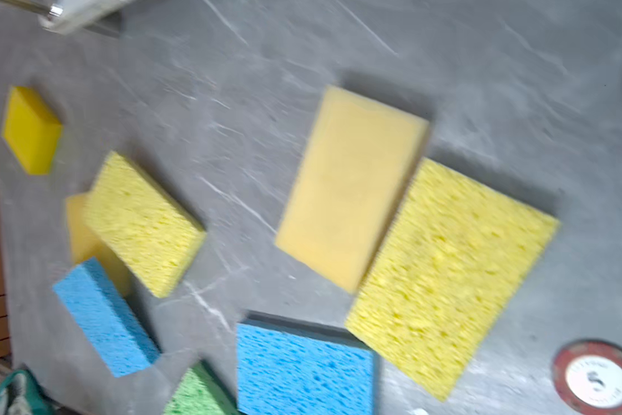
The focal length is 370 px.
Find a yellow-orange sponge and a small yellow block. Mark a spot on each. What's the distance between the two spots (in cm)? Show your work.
Yellow-orange sponge: pixel (353, 181), depth ≈ 24.6 cm
Small yellow block: pixel (31, 129), depth ≈ 45.1 cm
Difference across the image ≈ 36.1 cm
Depth difference = 45.1 − 24.6 = 20.5 cm
Straight-line distance = √(difference across the image² + depth difference²) = √(36.1² + 20.5²) = 41.5 cm
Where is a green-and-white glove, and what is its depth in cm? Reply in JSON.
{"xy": [20, 406], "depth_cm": 56.2}
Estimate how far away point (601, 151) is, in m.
0.193
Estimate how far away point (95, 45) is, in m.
0.412
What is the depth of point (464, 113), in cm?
22.6
